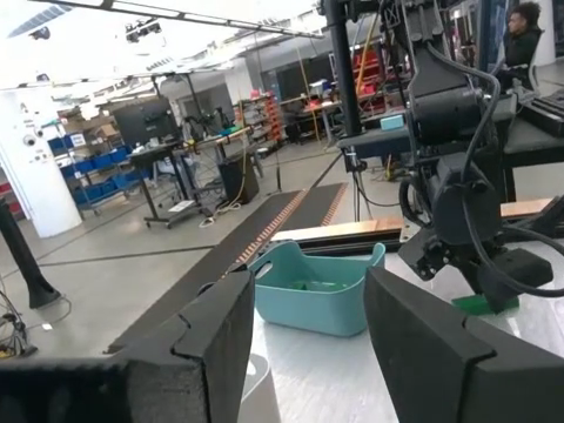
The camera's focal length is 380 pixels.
Estimate the real-world distance between pixel (141, 243) and pixel (557, 235). [m] Answer in a sentence.
=> The distance of pixel (141, 243) from pixel (557, 235) is about 4.17 m.
how far is it pixel (128, 212) to pixel (159, 241)
[m] Answer in a sentence.
=> The distance of pixel (128, 212) from pixel (159, 241) is about 1.99 m.
Looking at this photo, what's the depth of pixel (141, 243) (m)? Answer in a sentence.
=> The depth of pixel (141, 243) is 4.23 m.
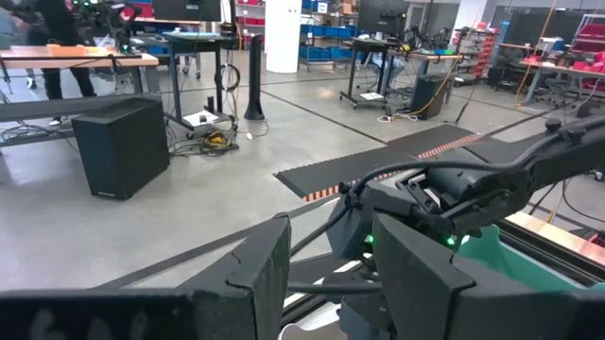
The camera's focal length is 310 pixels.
Estimate the real-world distance between pixel (382, 21) and pixel (355, 298). [m] Answer in a sentence.
=> The distance of pixel (382, 21) from pixel (355, 298) is about 4.45 m.
how far is it pixel (298, 45) to pixel (322, 126)
[m] Answer in a sentence.
=> The distance of pixel (298, 45) from pixel (322, 126) is about 2.84 m.
Looking at this photo, what's the depth of pixel (298, 45) (m)? Answer in a sentence.
=> The depth of pixel (298, 45) is 5.87 m.
